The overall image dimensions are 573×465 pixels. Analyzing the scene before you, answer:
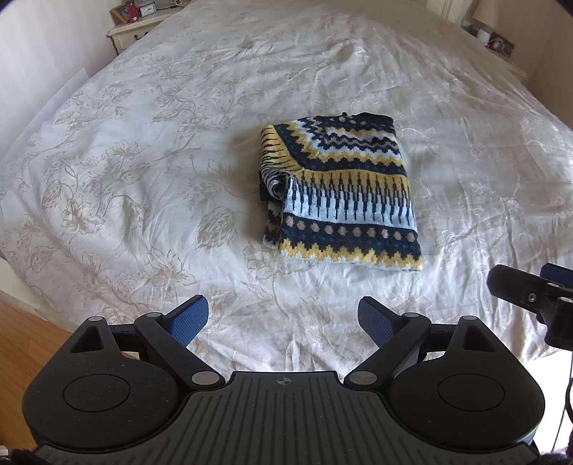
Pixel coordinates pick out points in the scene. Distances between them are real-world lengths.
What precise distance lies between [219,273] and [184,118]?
1.069 ft

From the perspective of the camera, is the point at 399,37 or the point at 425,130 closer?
the point at 425,130

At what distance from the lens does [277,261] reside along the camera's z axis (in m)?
0.34

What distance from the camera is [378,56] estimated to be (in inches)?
24.91

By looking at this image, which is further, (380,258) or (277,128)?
(277,128)

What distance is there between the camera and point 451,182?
39.5 cm

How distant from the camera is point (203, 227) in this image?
345mm

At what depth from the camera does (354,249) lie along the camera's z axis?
309mm

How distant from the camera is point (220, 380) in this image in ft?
0.20

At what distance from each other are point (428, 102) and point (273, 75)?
14.81 inches

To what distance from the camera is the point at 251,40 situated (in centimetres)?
65.1

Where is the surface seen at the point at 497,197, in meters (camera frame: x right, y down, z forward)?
(0.388, -0.074, 0.362)

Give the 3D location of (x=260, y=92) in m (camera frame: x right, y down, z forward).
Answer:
(-0.047, -0.312, 0.506)

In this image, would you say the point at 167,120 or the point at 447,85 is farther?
the point at 447,85

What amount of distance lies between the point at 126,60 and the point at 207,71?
36.2 cm

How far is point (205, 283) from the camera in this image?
34.1 centimetres

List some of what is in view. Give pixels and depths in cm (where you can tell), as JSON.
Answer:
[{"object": "folded patterned sweater", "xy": [340, 193], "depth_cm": 33.5}, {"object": "bed", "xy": [143, 150], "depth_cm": 42.2}, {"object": "nightstand", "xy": [138, 30]}]

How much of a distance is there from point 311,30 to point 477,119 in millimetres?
634
